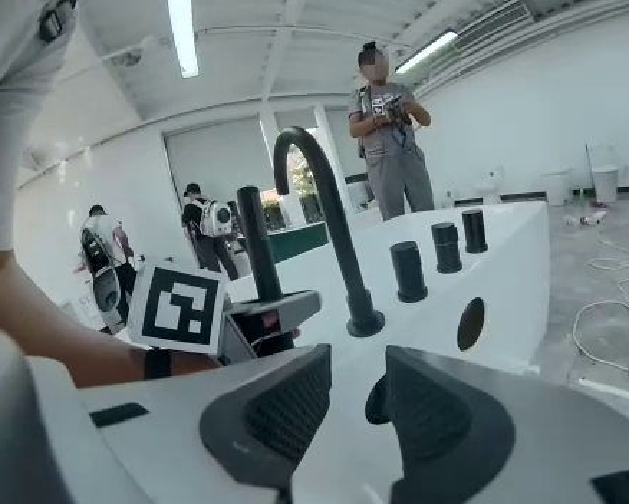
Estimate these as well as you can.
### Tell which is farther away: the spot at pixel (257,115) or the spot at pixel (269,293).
the spot at pixel (257,115)

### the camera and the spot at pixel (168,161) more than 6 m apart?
no

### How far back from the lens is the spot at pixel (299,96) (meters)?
3.30 m

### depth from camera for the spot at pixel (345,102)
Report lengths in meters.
3.62 m

